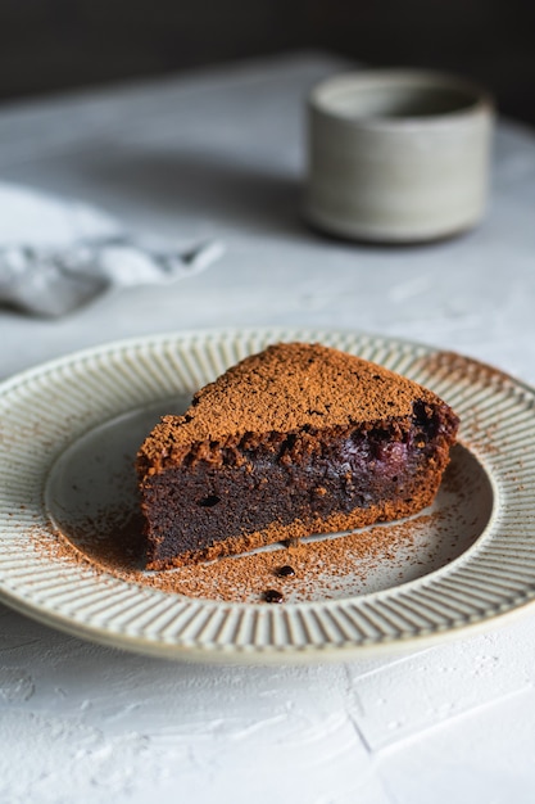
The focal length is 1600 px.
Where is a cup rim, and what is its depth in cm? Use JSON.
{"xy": [399, 80], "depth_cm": 77.9}
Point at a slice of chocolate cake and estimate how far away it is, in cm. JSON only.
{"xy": [289, 454], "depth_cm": 50.6}
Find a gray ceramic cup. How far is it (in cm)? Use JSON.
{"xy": [398, 156], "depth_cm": 70.8}
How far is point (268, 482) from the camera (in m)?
0.51
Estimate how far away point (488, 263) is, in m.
0.73
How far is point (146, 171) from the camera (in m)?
0.84
